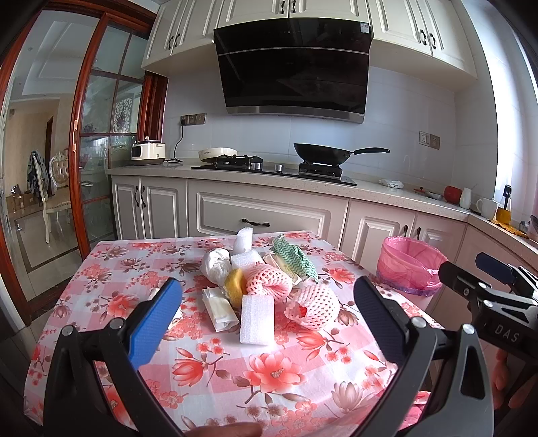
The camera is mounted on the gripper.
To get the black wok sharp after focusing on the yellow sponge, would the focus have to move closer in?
No.

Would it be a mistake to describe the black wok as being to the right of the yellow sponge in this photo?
No.

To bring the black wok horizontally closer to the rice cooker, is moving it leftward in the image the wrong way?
No.

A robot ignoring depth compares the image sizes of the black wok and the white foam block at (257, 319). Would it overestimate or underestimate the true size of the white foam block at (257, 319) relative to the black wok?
Overestimate.

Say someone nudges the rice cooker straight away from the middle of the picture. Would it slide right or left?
Left.

